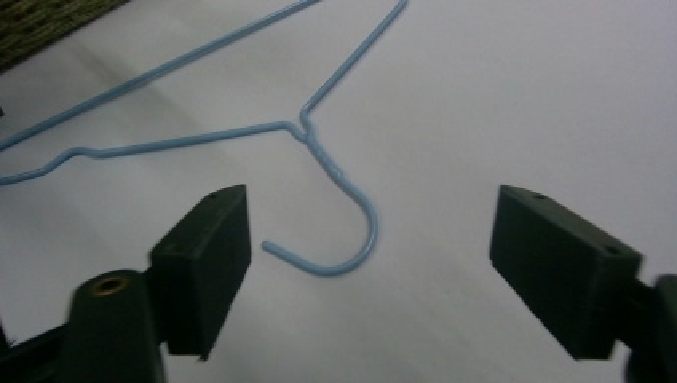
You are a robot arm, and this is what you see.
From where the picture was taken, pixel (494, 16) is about 24 centimetres away.
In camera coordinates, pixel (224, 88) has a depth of 24 centimetres.
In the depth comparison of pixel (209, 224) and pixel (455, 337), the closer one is pixel (209, 224).
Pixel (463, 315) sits 16 centimetres from the camera.
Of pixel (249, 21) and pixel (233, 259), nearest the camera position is pixel (233, 259).
